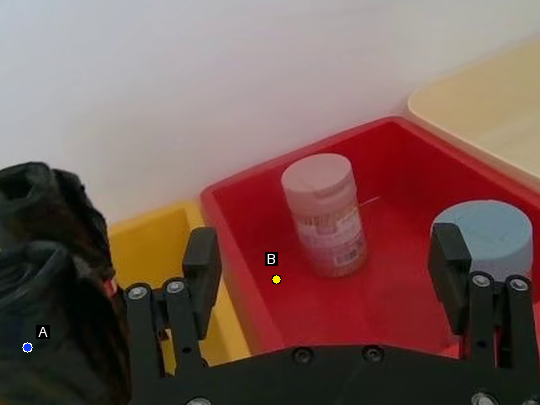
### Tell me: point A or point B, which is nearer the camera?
point A

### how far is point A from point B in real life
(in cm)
24.2

